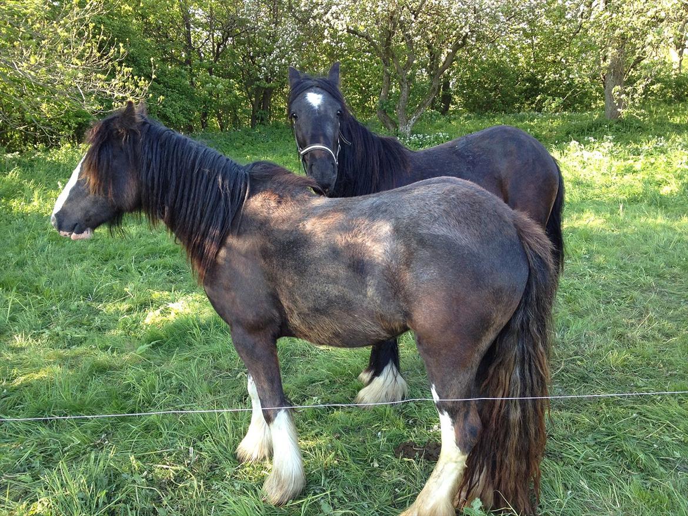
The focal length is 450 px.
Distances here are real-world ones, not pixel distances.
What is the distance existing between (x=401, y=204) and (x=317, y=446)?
170cm

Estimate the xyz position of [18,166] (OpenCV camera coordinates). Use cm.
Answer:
(-616, -173, 860)

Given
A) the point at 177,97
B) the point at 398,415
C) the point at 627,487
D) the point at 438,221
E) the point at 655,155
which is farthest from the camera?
the point at 177,97

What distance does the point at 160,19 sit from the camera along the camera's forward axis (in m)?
15.8

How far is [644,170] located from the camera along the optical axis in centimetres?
902

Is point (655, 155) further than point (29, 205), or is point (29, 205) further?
point (655, 155)

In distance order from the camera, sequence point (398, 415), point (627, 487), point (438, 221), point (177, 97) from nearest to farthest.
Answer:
point (438, 221) → point (627, 487) → point (398, 415) → point (177, 97)

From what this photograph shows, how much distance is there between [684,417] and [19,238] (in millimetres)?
7353

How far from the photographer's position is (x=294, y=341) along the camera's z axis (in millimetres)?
4203

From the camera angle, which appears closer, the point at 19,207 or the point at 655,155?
the point at 19,207

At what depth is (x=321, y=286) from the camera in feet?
7.38

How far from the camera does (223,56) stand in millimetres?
17250

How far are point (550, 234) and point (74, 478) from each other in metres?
4.30

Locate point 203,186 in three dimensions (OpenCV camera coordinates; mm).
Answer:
(-797, -406, 2582)

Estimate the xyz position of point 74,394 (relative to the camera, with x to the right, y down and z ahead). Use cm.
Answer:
(-200, 101, 338)

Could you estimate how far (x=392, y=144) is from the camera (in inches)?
152

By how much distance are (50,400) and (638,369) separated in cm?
449

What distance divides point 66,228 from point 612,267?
5559 mm

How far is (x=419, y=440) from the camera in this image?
296 centimetres

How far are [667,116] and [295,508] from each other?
16114mm

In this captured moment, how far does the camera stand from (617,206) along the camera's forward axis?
7414 mm

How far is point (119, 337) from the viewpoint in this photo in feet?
13.7

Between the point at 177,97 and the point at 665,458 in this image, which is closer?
the point at 665,458
